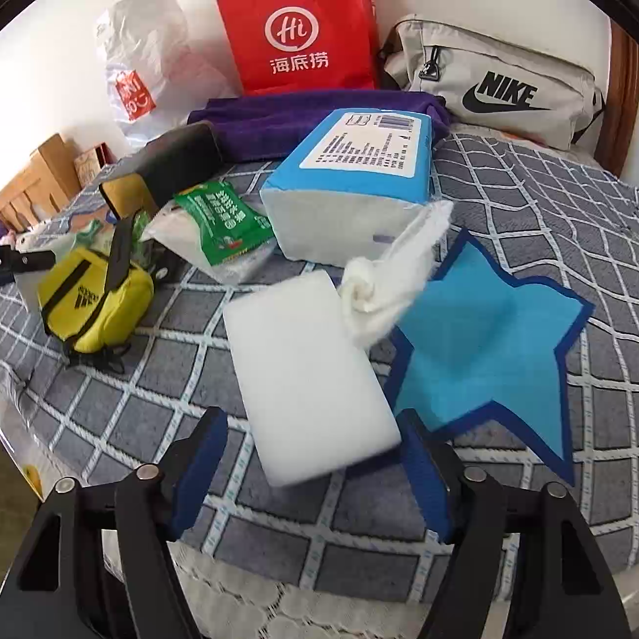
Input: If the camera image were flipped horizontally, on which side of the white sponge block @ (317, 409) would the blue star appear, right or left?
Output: left
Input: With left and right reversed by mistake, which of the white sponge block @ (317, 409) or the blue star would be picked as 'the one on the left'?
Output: the blue star
